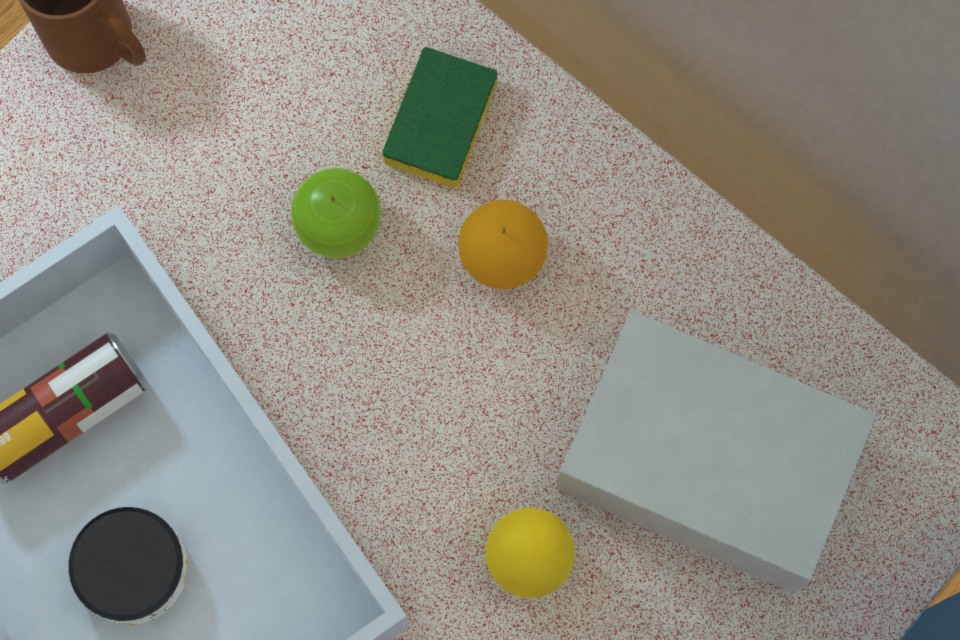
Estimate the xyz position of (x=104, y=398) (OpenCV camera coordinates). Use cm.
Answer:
(-28.2, 5.9, 145.7)

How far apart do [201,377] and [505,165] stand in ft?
0.968

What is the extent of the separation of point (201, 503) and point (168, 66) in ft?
1.187

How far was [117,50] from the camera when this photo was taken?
60.97 inches

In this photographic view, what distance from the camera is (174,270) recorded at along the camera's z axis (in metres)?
1.532

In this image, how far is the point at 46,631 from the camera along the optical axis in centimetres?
145.5

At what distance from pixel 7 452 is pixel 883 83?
2.257ft

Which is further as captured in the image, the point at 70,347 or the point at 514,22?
the point at 514,22

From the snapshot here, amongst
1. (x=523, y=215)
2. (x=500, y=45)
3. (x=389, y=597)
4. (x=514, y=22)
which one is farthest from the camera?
(x=514, y=22)

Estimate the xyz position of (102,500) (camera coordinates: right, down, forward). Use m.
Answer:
(-0.289, 0.138, 1.481)

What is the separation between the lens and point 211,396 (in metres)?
1.502

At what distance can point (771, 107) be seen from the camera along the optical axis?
146.3 cm

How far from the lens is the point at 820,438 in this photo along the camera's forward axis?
55.98 inches

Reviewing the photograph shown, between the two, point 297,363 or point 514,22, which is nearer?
point 297,363

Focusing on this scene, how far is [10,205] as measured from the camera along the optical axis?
1546 millimetres

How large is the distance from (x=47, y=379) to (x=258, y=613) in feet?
0.778

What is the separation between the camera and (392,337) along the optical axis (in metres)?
1.518

